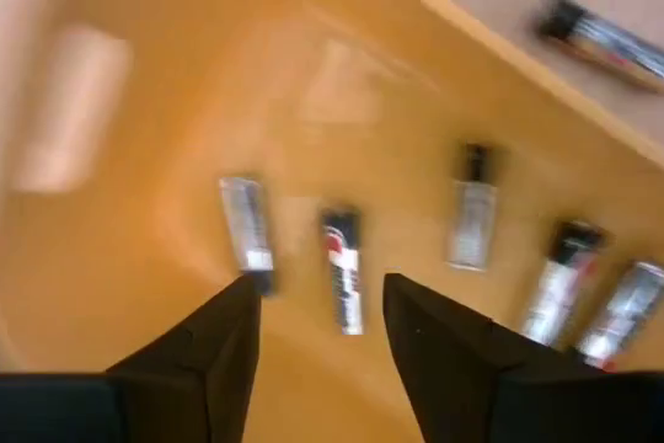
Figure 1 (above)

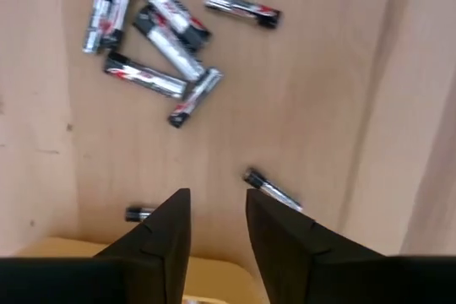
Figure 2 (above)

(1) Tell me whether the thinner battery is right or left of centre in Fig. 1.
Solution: right
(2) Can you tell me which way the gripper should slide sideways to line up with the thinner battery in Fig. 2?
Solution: left
